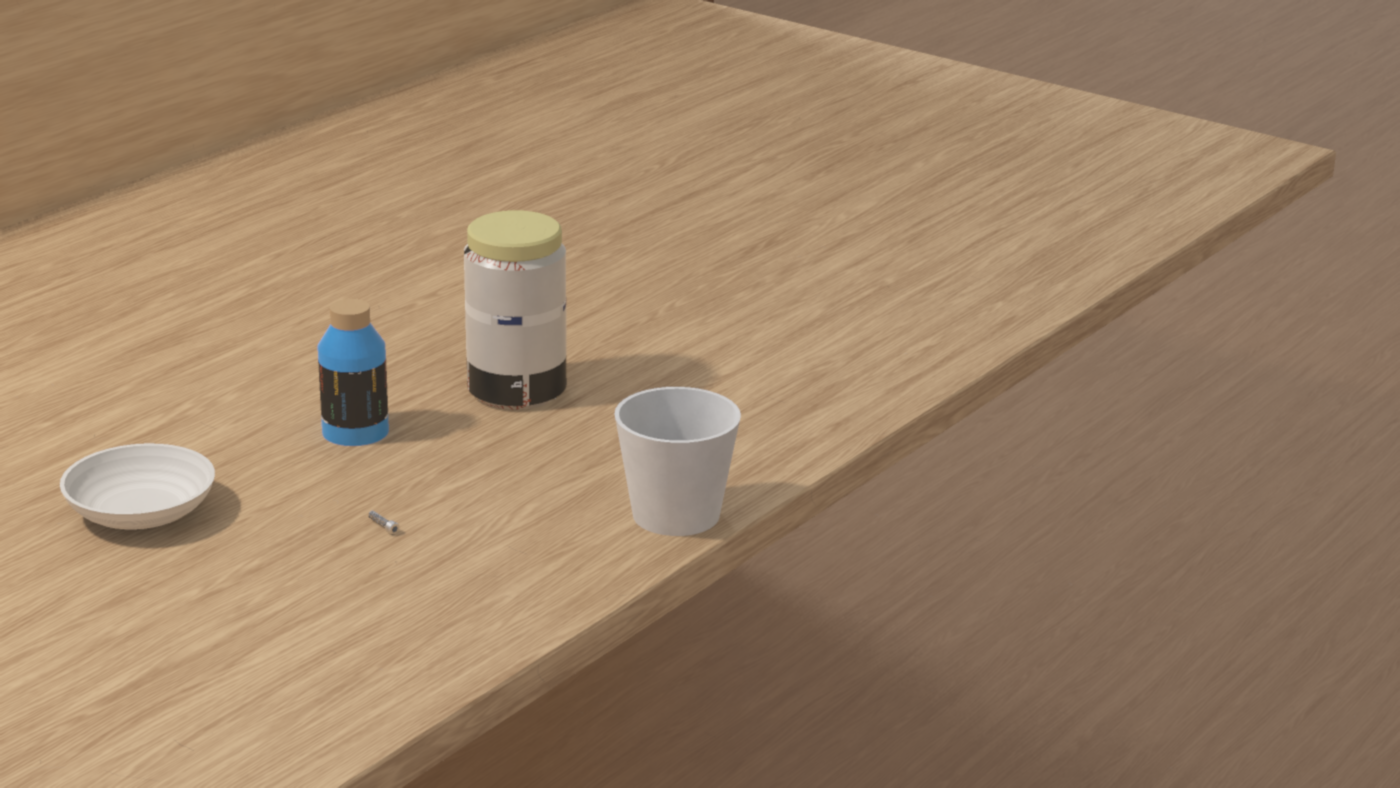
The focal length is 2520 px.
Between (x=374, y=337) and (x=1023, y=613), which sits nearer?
(x=374, y=337)

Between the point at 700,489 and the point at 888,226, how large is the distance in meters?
0.632

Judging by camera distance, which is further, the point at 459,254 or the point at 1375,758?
the point at 1375,758

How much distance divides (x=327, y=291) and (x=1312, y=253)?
246.4 cm

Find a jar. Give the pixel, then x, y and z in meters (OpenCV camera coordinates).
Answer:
(515, 309), at (-0.143, -0.065, 1.949)

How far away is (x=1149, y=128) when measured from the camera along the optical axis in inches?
102.99

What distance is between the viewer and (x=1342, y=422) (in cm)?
366.7

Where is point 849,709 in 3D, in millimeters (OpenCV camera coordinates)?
(175, 370, 2954)

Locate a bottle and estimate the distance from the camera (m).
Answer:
(353, 377), 1.906 m

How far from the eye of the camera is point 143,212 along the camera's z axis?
235.7cm

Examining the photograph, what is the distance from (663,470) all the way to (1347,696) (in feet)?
4.881

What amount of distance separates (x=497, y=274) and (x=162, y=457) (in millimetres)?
288

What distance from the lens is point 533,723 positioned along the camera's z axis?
9.567ft

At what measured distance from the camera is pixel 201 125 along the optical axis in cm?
248.2

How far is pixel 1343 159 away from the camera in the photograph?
4.664 metres

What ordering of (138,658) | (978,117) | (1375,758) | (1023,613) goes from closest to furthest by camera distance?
(138,658) → (978,117) → (1375,758) → (1023,613)

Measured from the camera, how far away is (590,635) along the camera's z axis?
1.698 metres

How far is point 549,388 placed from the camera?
199.1cm

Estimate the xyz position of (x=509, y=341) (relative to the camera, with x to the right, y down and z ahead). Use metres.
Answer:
(-0.148, -0.041, 1.961)
